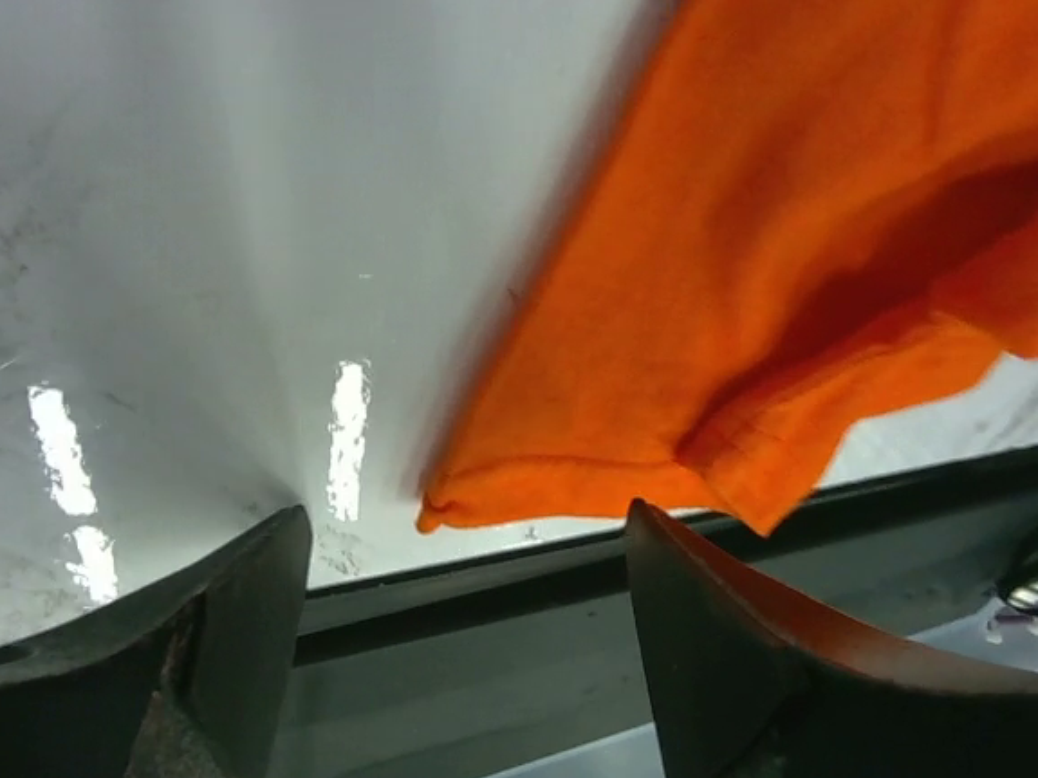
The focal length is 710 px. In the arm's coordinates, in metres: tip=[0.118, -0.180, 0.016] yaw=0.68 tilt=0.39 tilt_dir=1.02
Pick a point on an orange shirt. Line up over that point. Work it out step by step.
Orange shirt: at (795, 253)
Where the gripper would land: (444, 488)
Error right in the image ≈ 0.070 m
Error up in the image ≈ 0.047 m
Image right, in the arm's axes = (cos(yaw), sin(yaw)) = (cos(0.68), sin(0.68)) = (0.778, 0.629)
Image up, in the arm's axes = (-sin(yaw), cos(yaw)) = (-0.629, 0.778)
Move = error right · image right + error up · image up = 0.070 · (0.778, 0.629) + 0.047 · (-0.629, 0.778) = (0.025, 0.081) m
New position = tip + move = (0.118, -0.180) + (0.025, 0.081) = (0.143, -0.099) m
Distance to move = √(0.025² + 0.081²) = 0.085 m
Lined up before moving (within 0.02 m)? 0.085 ≥ 0.02, so no
